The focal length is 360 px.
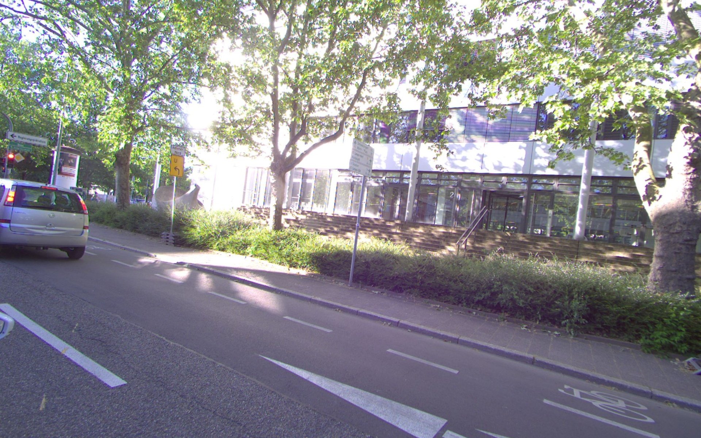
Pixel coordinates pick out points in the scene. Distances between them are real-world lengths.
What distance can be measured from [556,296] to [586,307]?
0.53 m

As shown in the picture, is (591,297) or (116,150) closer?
(591,297)

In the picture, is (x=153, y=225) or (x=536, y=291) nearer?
(x=536, y=291)

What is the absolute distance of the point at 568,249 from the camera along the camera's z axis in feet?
45.8

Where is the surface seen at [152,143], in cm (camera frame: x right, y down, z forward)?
(-1259, -520, 2274)

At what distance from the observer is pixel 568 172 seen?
59.7 ft

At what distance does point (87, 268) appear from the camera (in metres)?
7.63

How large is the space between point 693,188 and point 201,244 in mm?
12989

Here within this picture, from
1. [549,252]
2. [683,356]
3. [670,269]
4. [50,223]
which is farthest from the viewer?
[549,252]

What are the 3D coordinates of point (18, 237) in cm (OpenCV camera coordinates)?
(-667, 17, 722)

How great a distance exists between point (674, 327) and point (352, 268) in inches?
250

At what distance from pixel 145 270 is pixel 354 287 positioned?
499 cm

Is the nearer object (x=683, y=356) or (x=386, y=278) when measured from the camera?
(x=683, y=356)

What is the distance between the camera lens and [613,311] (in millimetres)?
6556

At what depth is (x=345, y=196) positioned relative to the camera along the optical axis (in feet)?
87.0

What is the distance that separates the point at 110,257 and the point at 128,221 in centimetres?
644

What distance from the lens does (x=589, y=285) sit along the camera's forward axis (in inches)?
271

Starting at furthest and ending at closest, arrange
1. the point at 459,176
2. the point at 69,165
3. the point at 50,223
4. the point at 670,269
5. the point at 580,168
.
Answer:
the point at 69,165, the point at 459,176, the point at 580,168, the point at 50,223, the point at 670,269

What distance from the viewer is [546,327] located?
7034 mm

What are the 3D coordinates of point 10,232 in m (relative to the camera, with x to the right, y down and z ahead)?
(-6.74, 0.07, 7.12)

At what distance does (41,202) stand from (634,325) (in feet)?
42.5

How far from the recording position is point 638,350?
20.6 feet

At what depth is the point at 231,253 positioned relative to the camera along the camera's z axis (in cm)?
1200
